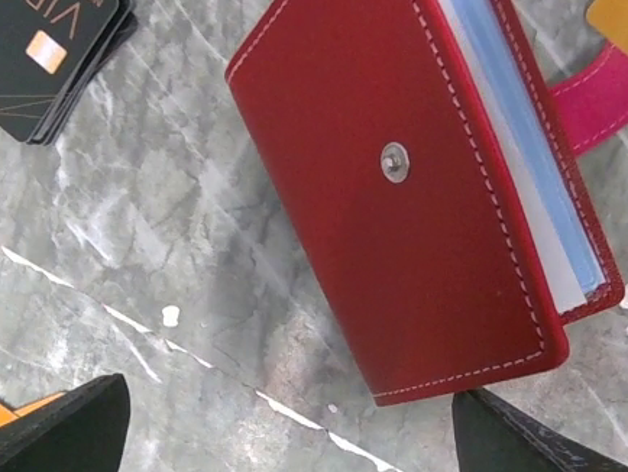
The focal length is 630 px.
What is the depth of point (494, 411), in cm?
11.8
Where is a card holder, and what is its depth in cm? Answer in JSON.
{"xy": [372, 116], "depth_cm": 14.1}
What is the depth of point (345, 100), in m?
0.145
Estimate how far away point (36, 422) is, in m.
0.108
